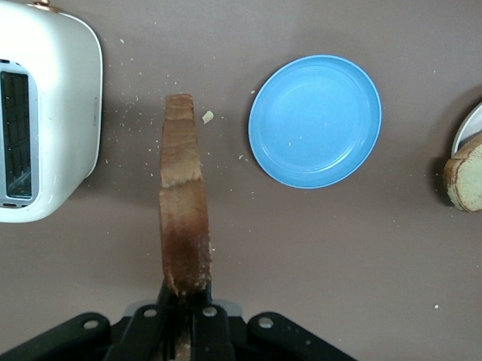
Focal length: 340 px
Input: From the camera's point of view, which is nearer: the tan top bread slice at (184, 211) or the toaster at (17, 67)? Answer in JSON.
Output: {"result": "tan top bread slice"}
Input: the tan top bread slice at (184, 211), width
Give it in centimeters. No need to be exact. Answer in JSON.
Output: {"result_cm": 2}
